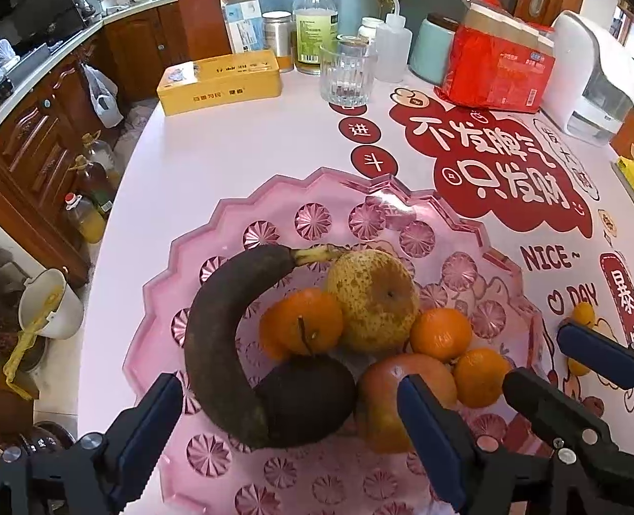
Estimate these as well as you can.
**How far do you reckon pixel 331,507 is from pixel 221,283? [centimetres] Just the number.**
15.8

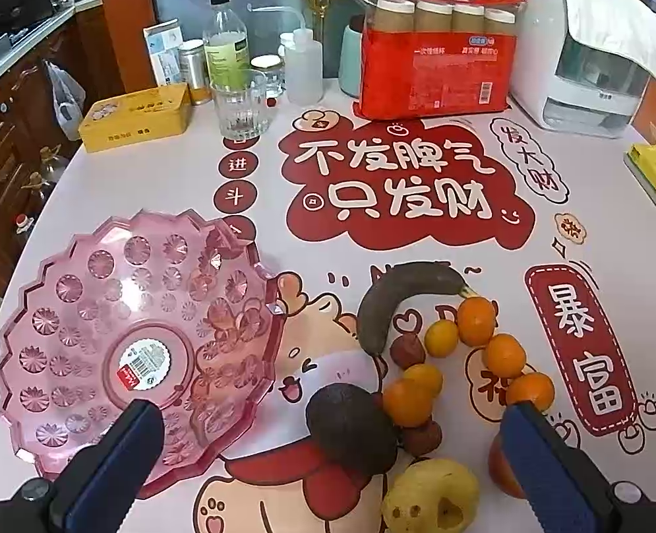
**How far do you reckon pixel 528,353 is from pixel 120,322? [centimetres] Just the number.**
41.5

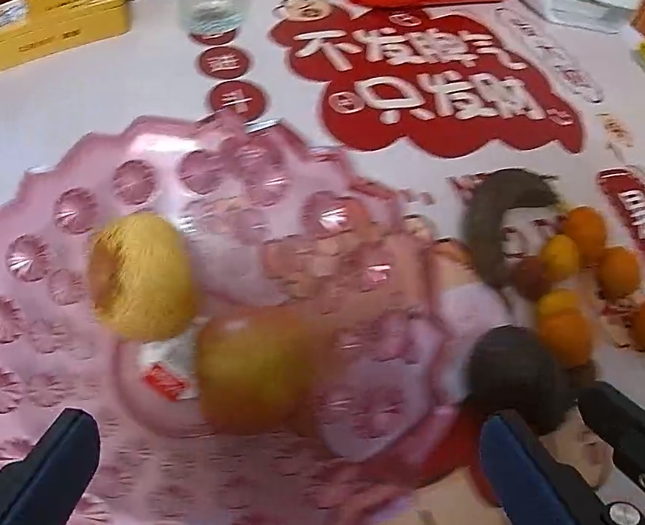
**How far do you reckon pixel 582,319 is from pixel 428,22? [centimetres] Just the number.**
43.5

